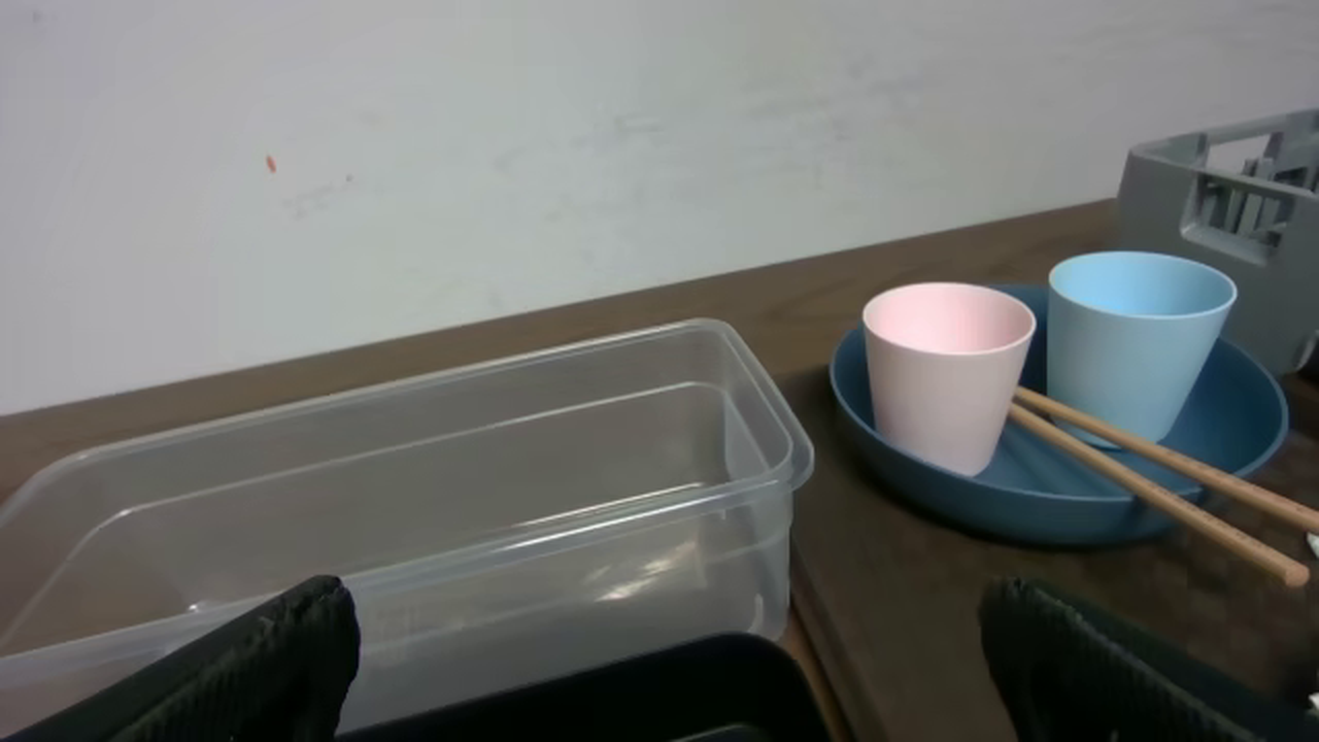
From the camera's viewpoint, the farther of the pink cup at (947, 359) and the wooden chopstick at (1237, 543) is the pink cup.
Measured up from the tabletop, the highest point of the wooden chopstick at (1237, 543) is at 7 cm.
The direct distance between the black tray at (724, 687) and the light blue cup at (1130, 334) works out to 24 cm.
